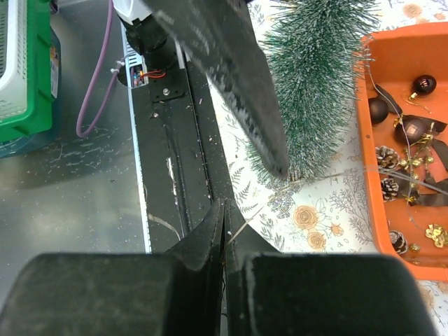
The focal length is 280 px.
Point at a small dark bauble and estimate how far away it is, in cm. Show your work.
Location: (379, 108)
Endpoints: (377, 97), (380, 122)
Size in the image = sqrt((380 - 377)**2 + (122 - 97)**2) = 25 px
True size ~ 4.4 cm
Depth = focal length * true size / size in the image = 280 * 4.4 / 25 = 49.3 cm
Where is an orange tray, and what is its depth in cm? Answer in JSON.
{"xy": [407, 52], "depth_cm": 46.0}
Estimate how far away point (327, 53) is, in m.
0.252
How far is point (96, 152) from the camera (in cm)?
54.5
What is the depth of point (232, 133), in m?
0.530
